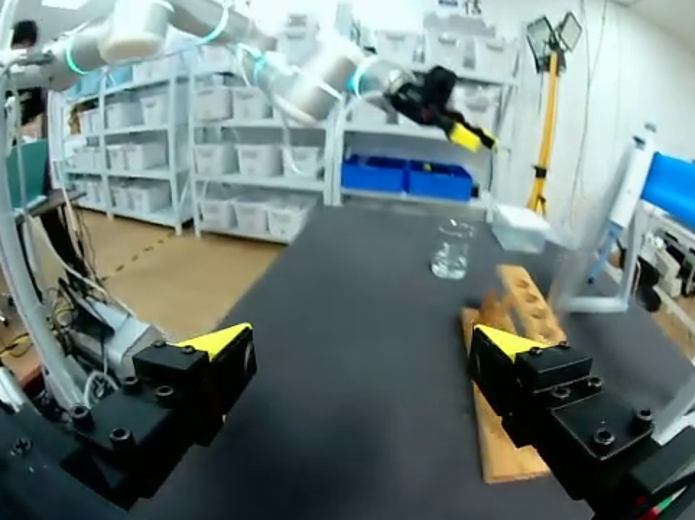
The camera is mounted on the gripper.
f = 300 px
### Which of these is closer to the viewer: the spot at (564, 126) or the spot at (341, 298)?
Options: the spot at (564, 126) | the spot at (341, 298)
the spot at (341, 298)

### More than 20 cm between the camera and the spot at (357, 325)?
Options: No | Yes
Yes

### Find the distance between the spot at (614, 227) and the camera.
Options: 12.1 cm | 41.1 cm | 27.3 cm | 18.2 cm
27.3 cm

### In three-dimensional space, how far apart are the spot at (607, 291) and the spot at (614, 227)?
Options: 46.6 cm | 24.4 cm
24.4 cm

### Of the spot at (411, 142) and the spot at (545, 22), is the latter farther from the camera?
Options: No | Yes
No

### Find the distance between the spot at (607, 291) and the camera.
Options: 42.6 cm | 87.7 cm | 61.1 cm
42.6 cm

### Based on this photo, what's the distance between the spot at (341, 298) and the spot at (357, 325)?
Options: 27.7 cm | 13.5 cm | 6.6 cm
6.6 cm

